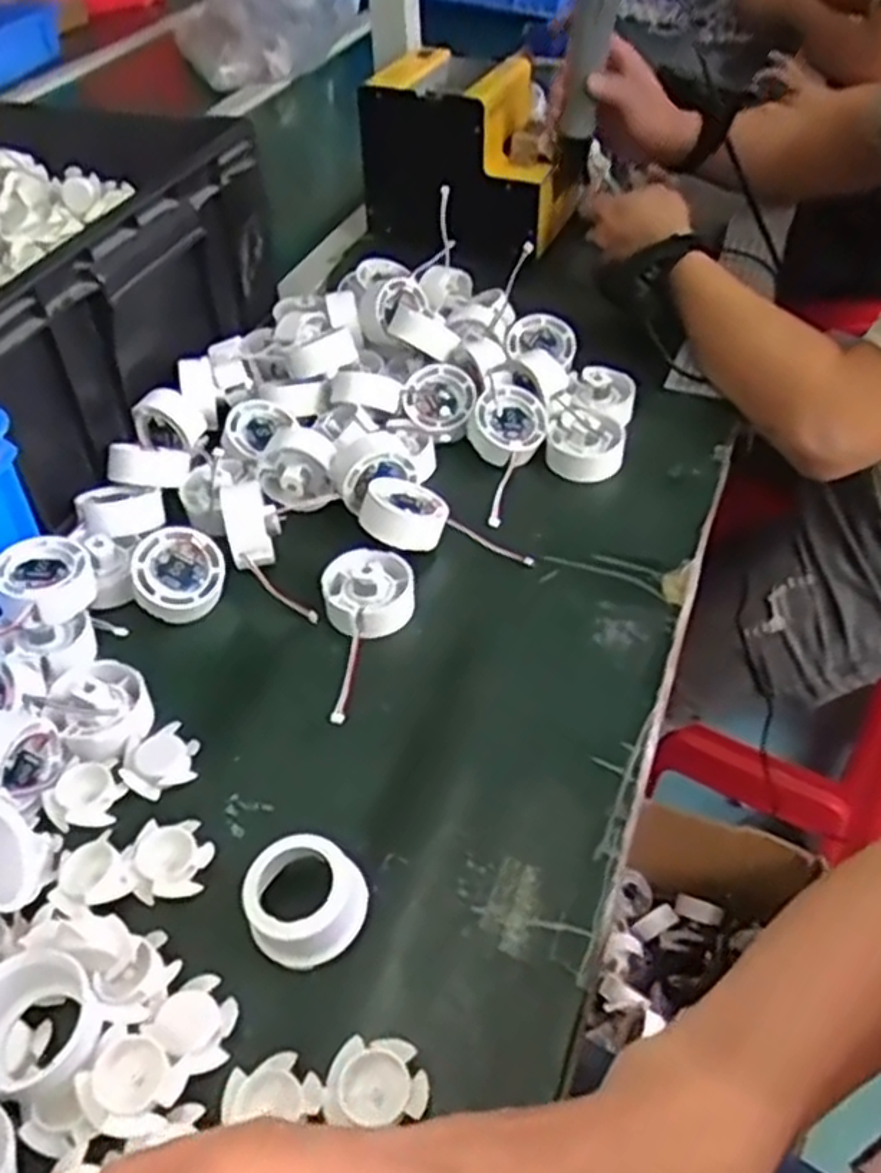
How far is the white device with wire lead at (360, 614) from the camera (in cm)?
55.2
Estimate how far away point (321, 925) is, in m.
0.40
